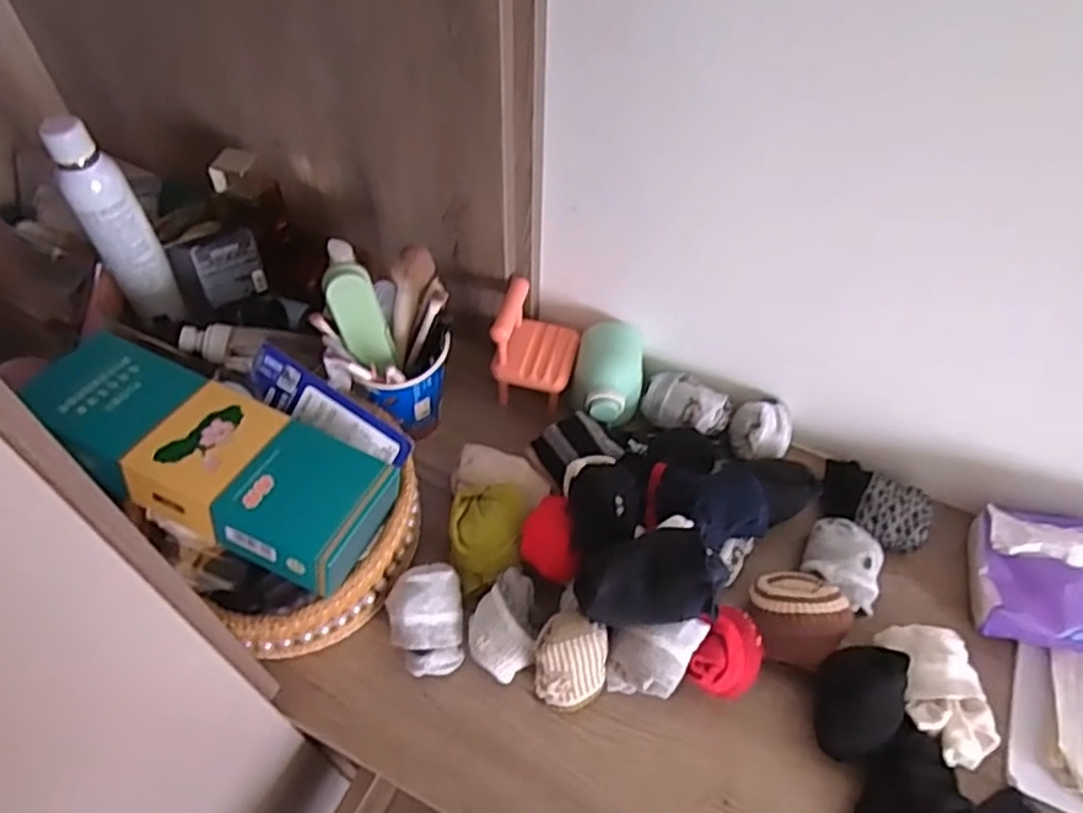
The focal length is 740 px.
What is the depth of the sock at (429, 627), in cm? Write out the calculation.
Endpoints: (425, 564), (424, 676)
Actual size: about 8.9 cm
Apparent size = sqrt((425 - 424)^2 + (676 - 564)^2) = 112 px
Depth = focal length * actual size / apparent size = 740 * 8.9 / 112 = 58.8 cm
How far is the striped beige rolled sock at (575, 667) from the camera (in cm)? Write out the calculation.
Endpoints: (571, 611), (571, 711)
Actual size: about 7.7 cm
Apparent size = 711 - 611 = 100 px
Depth = focal length * actual size / apparent size = 740 * 7.7 / 100 = 57.0 cm
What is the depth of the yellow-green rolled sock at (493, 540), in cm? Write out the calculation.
Endpoints: (474, 486), (474, 596)
Actual size: about 9.2 cm
Apparent size = 596 - 486 = 110 px
Depth = focal length * actual size / apparent size = 740 * 9.2 / 110 = 61.9 cm
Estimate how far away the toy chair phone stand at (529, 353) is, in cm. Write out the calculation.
Endpoints: (514, 276), (551, 413)
Actual size: about 13.8 cm
Apparent size = sqrt((551 - 514)^2 + (413 - 276)^2) = 142 px
Depth = focal length * actual size / apparent size = 740 * 13.8 / 142 = 71.9 cm
